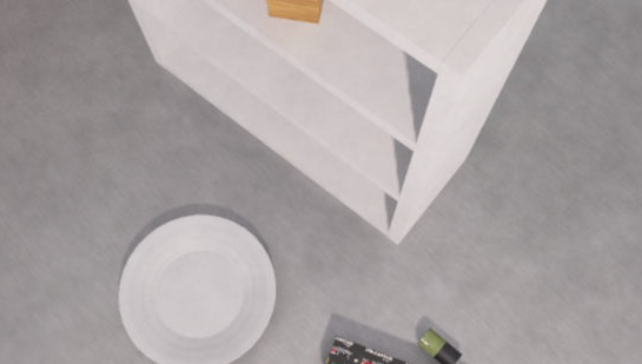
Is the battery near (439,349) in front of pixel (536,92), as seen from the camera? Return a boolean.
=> True
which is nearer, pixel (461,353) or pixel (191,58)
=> Pixel (461,353)
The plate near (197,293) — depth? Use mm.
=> 923 millimeters
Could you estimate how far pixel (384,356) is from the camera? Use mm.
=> 863 millimeters
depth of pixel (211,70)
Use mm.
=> 1016 millimeters
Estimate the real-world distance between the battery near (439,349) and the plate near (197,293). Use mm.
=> 315 millimeters
